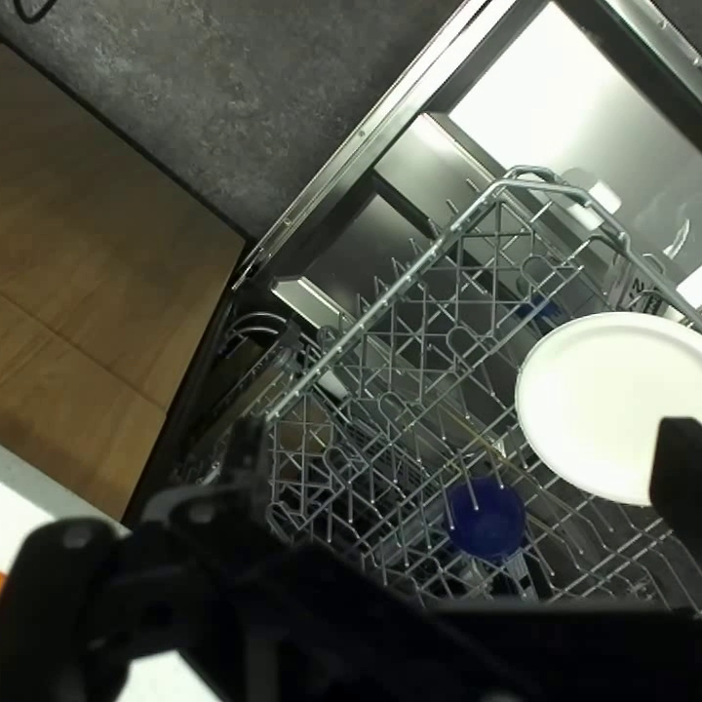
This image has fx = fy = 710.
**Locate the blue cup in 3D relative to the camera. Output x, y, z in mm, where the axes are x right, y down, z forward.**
(167, 162, 695)

